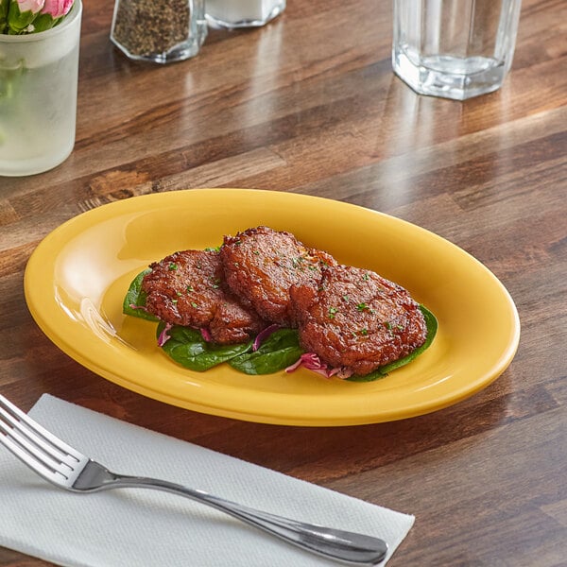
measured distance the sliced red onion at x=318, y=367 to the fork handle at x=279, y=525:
0.10 metres
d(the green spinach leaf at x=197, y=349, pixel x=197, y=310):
0.02 metres
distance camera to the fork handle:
0.71 metres
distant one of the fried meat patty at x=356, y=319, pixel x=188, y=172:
Pixel x=188, y=172
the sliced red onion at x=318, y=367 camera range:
0.78 metres
